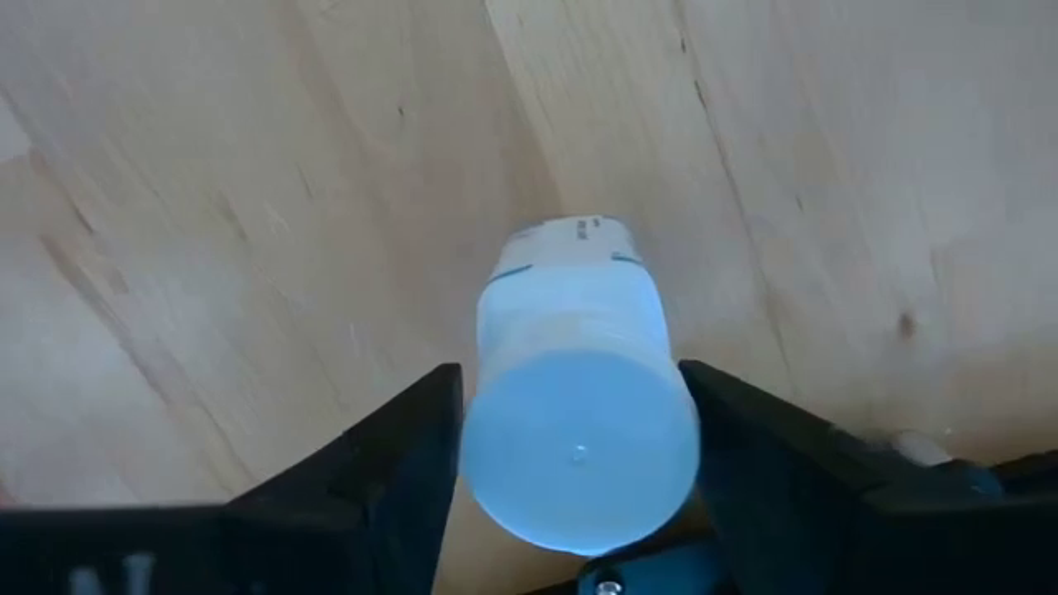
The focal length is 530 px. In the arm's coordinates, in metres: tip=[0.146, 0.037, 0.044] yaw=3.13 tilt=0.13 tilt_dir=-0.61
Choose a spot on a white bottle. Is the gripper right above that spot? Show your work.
White bottle: at (577, 412)
Going straight down, the gripper lands at: (575, 386)
Gap right in the image ≈ 0.001 m
Gap up in the image ≈ 0.008 m (measured parallel to the ground, though from here the point appears below the landing spot)
Image right, in the arm's axes = (cos(yaw), sin(yaw)) = (cos(3.13), sin(3.13)) = (-1.000, 0.012)
Image up, in the arm's axes = (-sin(yaw), cos(yaw)) = (-0.012, -1.000)
Move = gap right * image right + gap up * image up = 0.001 * (-1.000, 0.012) + 0.008 * (-0.012, -1.000) = (-0.001, -0.008) m
New position = tip + move = (0.146, 0.037) + (-0.001, -0.008) = (0.145, 0.029) m
Distance to move = sqrt((-0.001)^2 + (-0.008)^2) = 0.008 m
Lined up (within 0.02 m)? 0.008 < 0.02, so yes
